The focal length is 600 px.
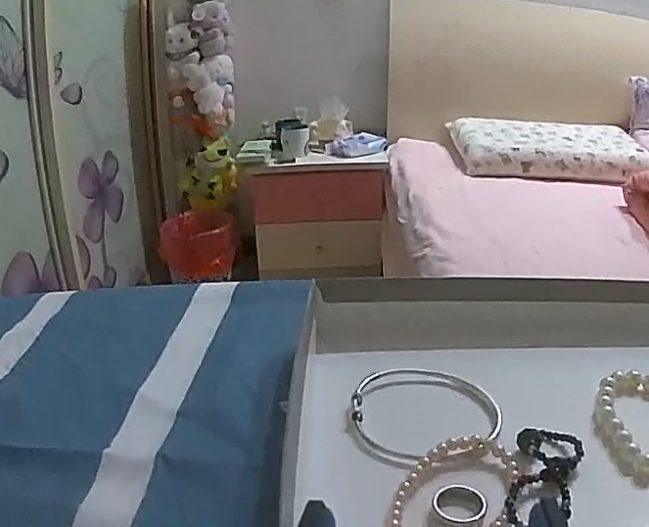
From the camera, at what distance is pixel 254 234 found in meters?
2.172

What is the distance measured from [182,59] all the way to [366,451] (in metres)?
1.967

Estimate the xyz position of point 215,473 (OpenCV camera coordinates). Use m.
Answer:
(-0.049, 0.089, 0.248)

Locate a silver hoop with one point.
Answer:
[426,408]

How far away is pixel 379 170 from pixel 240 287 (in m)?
1.579

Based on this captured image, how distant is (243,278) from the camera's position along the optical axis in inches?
86.97

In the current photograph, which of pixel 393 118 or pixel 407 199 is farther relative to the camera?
pixel 393 118

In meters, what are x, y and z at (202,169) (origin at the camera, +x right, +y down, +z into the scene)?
(-0.437, -0.337, 2.094)

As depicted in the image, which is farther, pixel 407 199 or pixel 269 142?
pixel 269 142

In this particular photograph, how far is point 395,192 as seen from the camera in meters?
1.802

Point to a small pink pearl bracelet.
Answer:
(445,511)

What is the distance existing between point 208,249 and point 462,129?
36.48 inches

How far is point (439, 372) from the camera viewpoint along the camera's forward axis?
30.2cm

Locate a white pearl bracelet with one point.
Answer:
[646,430]

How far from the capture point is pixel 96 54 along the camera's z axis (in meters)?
1.683

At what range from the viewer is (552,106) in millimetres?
2111

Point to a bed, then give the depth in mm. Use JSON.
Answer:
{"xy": [533, 203], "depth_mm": 1567}

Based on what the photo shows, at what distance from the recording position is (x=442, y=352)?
1.078 feet

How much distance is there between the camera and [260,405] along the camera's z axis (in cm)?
29.4

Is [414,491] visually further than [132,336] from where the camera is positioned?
No

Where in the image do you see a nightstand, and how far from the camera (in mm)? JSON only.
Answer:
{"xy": [318, 213], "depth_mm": 2022}

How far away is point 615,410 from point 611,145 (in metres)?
1.848
